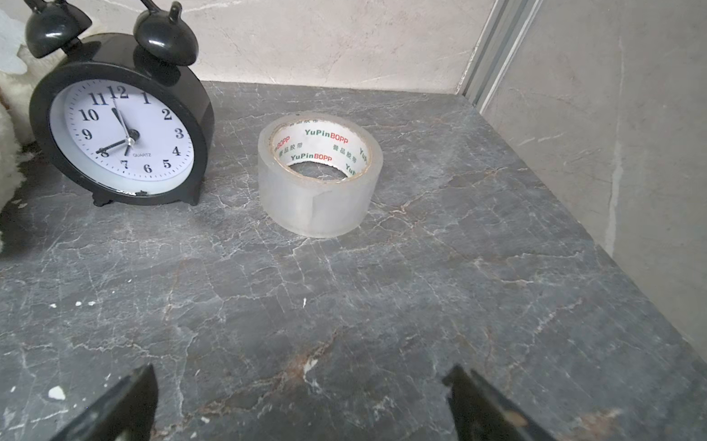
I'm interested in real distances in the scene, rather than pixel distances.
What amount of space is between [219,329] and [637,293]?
1.018 ft

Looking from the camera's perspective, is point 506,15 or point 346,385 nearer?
point 346,385

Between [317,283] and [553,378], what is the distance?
152 millimetres

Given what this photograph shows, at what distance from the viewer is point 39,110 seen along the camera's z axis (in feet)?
0.496

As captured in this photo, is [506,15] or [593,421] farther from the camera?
[506,15]

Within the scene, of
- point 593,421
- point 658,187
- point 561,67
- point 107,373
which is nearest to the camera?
point 107,373

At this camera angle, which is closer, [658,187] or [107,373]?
[107,373]

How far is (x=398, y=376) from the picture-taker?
0.183m

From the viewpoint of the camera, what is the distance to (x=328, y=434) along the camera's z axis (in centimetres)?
15.6

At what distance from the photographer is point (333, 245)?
0.762ft

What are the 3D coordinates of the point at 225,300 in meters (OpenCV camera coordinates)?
(-0.082, 0.047, 0.184)

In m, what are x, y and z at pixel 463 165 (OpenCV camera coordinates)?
(0.113, -0.055, 0.341)

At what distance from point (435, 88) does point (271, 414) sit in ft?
1.492

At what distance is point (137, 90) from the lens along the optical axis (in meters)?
0.164

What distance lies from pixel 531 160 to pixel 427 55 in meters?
0.187

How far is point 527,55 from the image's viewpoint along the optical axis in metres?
0.426

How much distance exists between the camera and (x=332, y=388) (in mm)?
170

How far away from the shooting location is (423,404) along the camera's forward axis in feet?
0.583

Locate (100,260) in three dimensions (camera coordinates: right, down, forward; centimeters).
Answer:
(-16.7, 2.5, 17.9)

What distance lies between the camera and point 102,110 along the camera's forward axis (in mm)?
169

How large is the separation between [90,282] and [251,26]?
0.322 metres

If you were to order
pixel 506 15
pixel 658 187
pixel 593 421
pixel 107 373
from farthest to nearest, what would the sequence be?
1. pixel 506 15
2. pixel 658 187
3. pixel 593 421
4. pixel 107 373

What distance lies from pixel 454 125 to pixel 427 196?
14.7 centimetres
